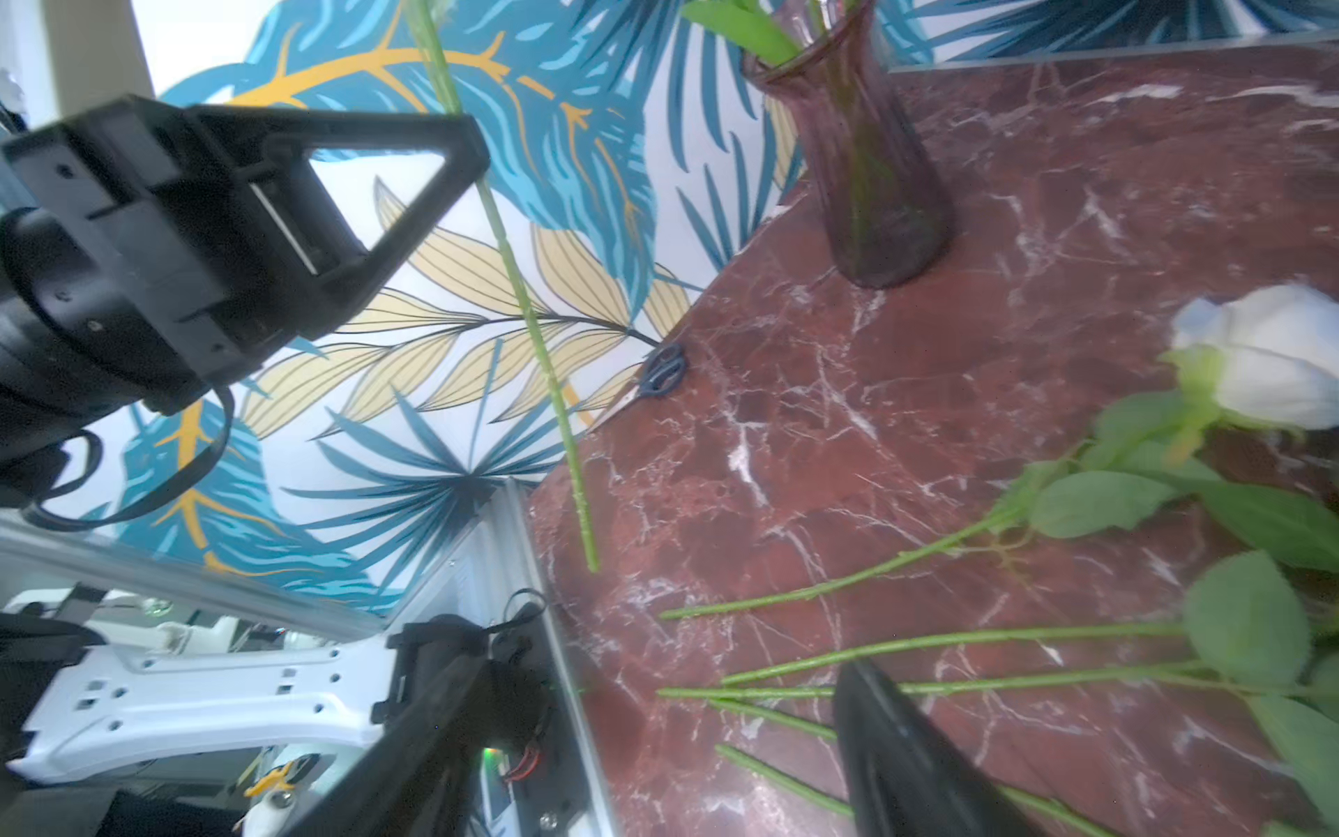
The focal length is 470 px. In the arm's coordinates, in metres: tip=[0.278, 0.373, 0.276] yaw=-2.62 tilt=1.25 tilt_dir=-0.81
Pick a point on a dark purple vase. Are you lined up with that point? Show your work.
Dark purple vase: at (886, 201)
Going straight down, the gripper lands at: (938, 789)
Error right in the image ~ 0.100 m (as if seen from straight overhead; perspective puts the point's pixel left of the landing spot)
Error up in the image ~ 0.351 m
Image right, in the arm's axes = (cos(yaw), sin(yaw)) = (cos(-2.62), sin(-2.62)) = (-0.867, -0.498)
Image up, in the arm's axes = (-sin(yaw), cos(yaw)) = (0.498, -0.867)
Move = error right * image right + error up * image up = 0.100 * (-0.867, -0.498) + 0.351 * (0.498, -0.867) = (0.088, -0.354) m
Target = tip + move = (0.278, 0.373) + (0.088, -0.354) = (0.366, 0.019) m
Distance to move = sqrt(0.088**2 + (-0.354)**2) = 0.365 m
Lined up (within 0.02 m)? 0.365 >= 0.02, so no
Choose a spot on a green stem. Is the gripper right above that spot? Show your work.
Green stem: at (1155, 629)
Going straight down, the gripper lands at: (938, 789)
Error right in the image ~ 0.120 m
Error up in the image ~ 0.054 m
Image right, in the arm's axes = (cos(yaw), sin(yaw)) = (cos(-2.62), sin(-2.62)) = (-0.867, -0.498)
Image up, in the arm's axes = (-sin(yaw), cos(yaw)) = (0.498, -0.867)
Move = error right * image right + error up * image up = 0.120 * (-0.867, -0.498) + 0.054 * (0.498, -0.867) = (-0.077, -0.107) m
Target = tip + move = (0.278, 0.373) + (-0.077, -0.107) = (0.201, 0.266) m
Distance to move = sqrt((-0.077)**2 + (-0.107)**2) = 0.132 m
Lined up (within 0.02 m)? 0.132 >= 0.02, so no
